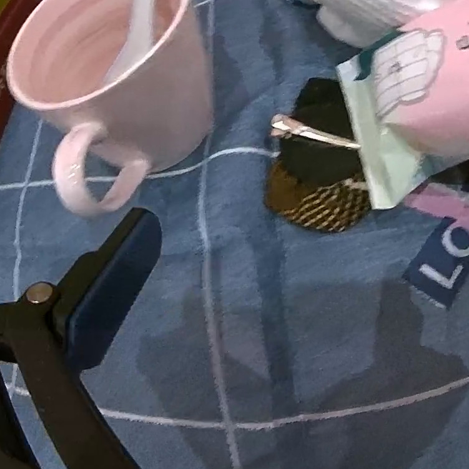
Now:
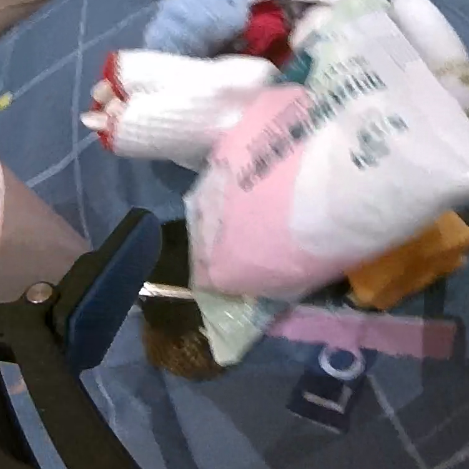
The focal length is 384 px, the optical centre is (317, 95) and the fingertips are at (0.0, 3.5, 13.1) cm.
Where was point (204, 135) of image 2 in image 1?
[400, 9]
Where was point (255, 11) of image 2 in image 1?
out of view
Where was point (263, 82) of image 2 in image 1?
out of view
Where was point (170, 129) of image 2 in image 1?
out of view
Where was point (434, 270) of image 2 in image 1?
out of view
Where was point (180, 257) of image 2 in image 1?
[337, 110]
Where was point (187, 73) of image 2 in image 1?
out of view
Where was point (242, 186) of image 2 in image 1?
[463, 48]
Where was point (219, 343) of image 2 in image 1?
[380, 189]
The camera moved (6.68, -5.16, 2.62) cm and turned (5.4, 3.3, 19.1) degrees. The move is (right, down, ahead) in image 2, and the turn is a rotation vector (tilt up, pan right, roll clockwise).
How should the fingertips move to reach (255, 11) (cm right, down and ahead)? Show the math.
Same point in image 1: out of view, so can't triangulate
Estimated depth ≈ 19.3 cm
Right of the camera = (x − centre x) × depth / focal length = (255 − 317) × 19.3 / 384 = -3.1 cm
Down from the camera = (y − centre y) × depth / focal length = (11 − 95) × 19.3 / 384 = -4.2 cm
From the fingertips = (right, down, depth) − fingertips = (-3.1, -4.2, 19.3) − (0.0, 3.5, 13.1) = (-3.1, -7.7, 6.2) cm
Would closing now pinch that exact spot? no
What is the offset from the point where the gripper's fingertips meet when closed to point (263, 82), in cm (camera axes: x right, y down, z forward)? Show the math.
Same point in image 1: out of view, so can't triangulate
Estimated depth ≈ 15.5 cm
Right of the camera = (x − centre x) × depth / focal length = (263 − 317) × 15.5 / 384 = -2.2 cm
Down from the camera = (y − centre y) × depth / focal length = (82 − 95) × 15.5 / 384 = -0.5 cm
From the fingertips = (right, down, depth) − fingertips = (-2.2, -0.5, 15.5) − (0.0, 3.5, 13.1) = (-2.2, -4.0, 2.4) cm
Would closing now pinch that exact spot? no
